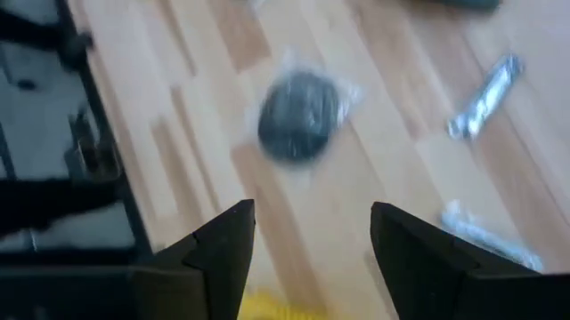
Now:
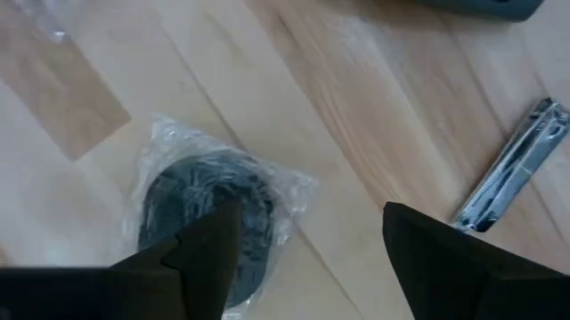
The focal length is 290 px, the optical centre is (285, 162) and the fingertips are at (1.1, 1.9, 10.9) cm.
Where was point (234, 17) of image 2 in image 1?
[336, 8]
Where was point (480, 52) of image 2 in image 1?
[471, 28]
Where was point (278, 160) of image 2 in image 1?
[345, 78]
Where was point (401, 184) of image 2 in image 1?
[416, 100]
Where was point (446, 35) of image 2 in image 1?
[451, 19]
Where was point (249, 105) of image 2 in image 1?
[335, 50]
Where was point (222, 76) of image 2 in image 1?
[324, 35]
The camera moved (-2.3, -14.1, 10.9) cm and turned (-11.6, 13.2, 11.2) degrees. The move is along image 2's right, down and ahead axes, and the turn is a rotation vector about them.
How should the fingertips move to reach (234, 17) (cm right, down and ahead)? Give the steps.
Same point in image 1: (336, 8)
Lens distortion: small
Corrected for the turn = (336, 8) rotated by (11.6, -13.2, -11.2) degrees = (230, -78)
Shift in y = -78 - 17 = -95 px
Pixels from centre = -78 - 162 = -240 px
Depth = (focal length * move down - pixels from centre * move ahead) / shift = (290 * (-14.1) - (-240) * 10.9) / (-95) = (-4089 - (-2616)) / (-95) = -1473 / (-95) = 15.5 cm
Right of the camera = (x - centre x) * depth / focal length = (234 - 285) * 15.5 / 290 = -2.7 cm
Down from the camera = (y - centre y) * depth / focal length = (17 - 162) * 15.5 / 290 = -7.8 cm
From the fingertips = (right, down, depth) - fingertips = (-2.7, -7.8, 15.5) - (1.1, 1.9, 10.9) = (-3.8, -9.7, 4.6) cm
Between the fingers? no
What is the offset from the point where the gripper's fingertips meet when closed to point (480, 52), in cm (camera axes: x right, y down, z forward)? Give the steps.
Same point in image 1: (471, 28)
Lens distortion: small
Corrected for the turn = (471, 28) rotated by (11.6, -13.2, -11.2) degrees = (370, -61)
Shift in y = -61 - 52 = -113 px
Pixels from centre = -61 - 162 = -223 px
Depth = (focal length * move down - pixels from centre * move ahead) / shift = (290 * (-14.1) - (-223) * 10.9) / (-113) = (-4089 - (-2430.7)) / (-113) = -1658.3 / (-113) = 14.7 cm
Right of the camera ≈ 10.0 cm
Down from the camera ≈ -5.7 cm
From the fingertips = (right, down, depth) - fingertips = (10.0, -5.7, 14.7) - (1.1, 1.9, 10.9) = (8.9, -7.6, 3.8) cm
Between the fingers? no
